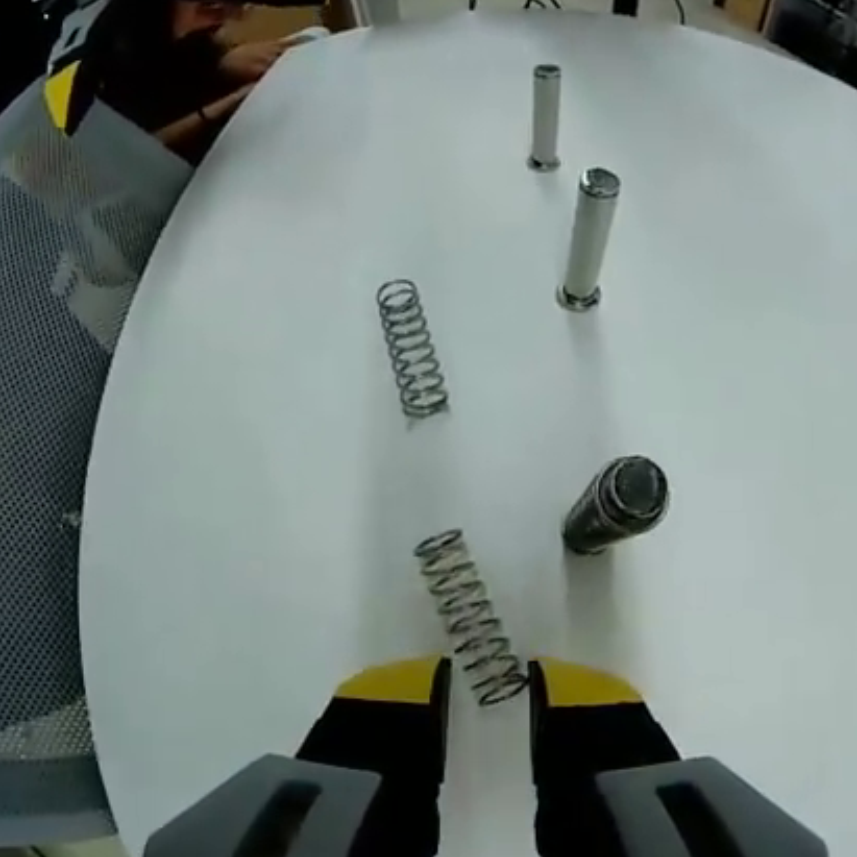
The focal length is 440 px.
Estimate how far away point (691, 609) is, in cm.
12.2
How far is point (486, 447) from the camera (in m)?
0.14
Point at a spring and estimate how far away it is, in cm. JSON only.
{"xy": [493, 670], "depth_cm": 12.1}
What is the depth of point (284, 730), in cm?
11.8
